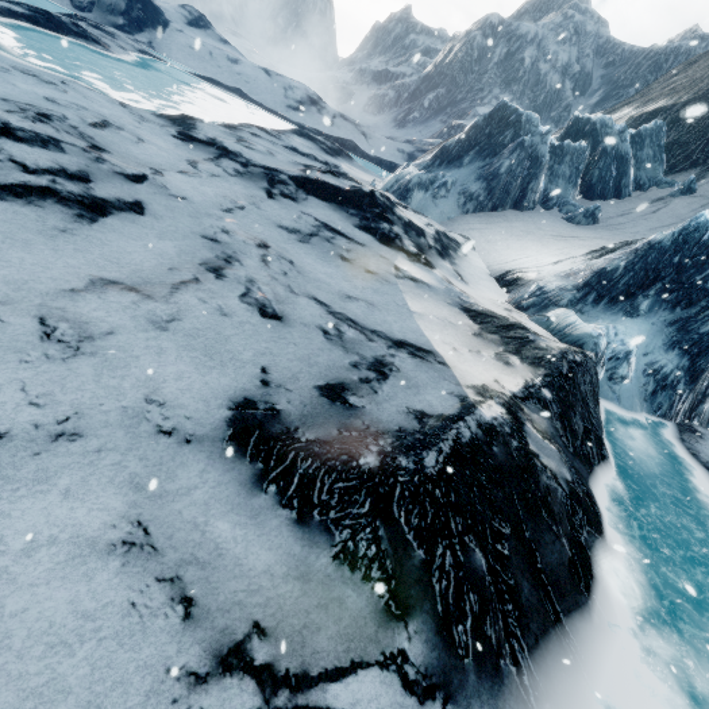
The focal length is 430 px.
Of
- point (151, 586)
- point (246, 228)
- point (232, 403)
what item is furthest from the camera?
point (246, 228)

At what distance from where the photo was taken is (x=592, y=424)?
9.59m

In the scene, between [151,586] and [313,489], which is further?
[313,489]

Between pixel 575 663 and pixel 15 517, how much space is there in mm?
5823

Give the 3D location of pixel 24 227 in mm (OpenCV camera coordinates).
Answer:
(-5024, -1954, 6653)

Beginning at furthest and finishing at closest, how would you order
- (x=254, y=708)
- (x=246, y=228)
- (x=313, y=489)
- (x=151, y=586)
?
1. (x=246, y=228)
2. (x=313, y=489)
3. (x=151, y=586)
4. (x=254, y=708)

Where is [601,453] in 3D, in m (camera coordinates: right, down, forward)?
(5.39, 2.13, 9.36)

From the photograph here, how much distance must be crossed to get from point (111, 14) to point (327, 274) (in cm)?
4067

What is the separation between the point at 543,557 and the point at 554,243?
19.3m

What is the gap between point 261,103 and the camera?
1423 inches

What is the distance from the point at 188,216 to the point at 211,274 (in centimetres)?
266

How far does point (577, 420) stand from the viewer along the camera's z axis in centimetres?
911

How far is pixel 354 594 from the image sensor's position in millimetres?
4169

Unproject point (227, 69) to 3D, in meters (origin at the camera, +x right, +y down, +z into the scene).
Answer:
(-11.62, -26.26, 39.17)

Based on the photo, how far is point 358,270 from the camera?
11.7 meters

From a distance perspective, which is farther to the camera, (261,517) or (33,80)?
(33,80)

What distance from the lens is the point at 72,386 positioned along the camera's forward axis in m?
4.65

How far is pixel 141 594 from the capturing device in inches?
137

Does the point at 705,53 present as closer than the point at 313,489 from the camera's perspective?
No

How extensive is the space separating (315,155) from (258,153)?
978cm

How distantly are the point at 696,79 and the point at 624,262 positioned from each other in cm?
2870

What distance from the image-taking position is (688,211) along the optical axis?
25.6m

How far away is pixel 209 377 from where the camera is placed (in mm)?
5659
